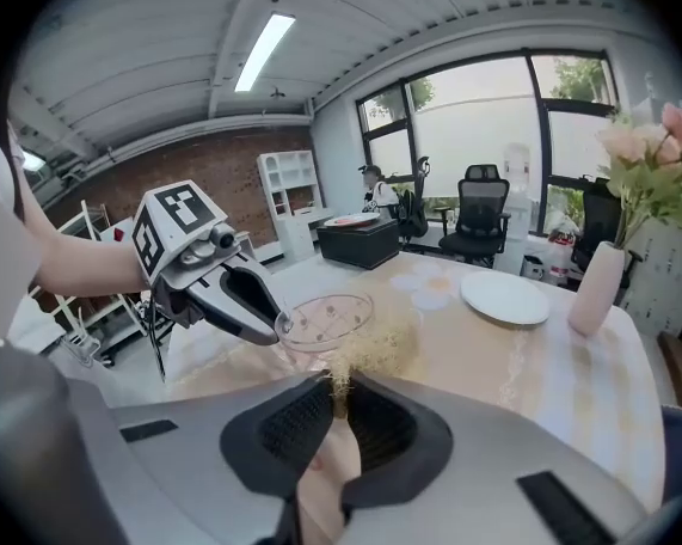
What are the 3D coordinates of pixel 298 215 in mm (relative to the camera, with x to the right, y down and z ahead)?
(-739, -981, 3004)

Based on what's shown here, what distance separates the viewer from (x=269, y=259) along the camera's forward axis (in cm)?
323.9

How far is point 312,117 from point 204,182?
7.225 ft

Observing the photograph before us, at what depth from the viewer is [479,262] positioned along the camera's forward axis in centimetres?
167.0

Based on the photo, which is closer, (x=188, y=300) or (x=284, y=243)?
(x=188, y=300)

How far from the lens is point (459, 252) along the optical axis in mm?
1381

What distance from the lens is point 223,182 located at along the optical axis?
251.7 centimetres

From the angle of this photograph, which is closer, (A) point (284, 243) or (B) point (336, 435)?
(B) point (336, 435)

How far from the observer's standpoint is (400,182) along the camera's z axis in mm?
2633

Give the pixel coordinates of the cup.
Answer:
[324, 320]

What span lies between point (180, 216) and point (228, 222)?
10.540 feet

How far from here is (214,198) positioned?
2.49 metres

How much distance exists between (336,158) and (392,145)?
3.370ft

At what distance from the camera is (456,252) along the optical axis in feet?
4.58

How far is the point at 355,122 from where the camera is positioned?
2.54 meters

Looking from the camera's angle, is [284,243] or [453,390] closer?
[453,390]

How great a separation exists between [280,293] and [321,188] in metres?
3.78

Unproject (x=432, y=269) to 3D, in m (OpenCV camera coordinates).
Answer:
(0.203, -0.008, 0.373)
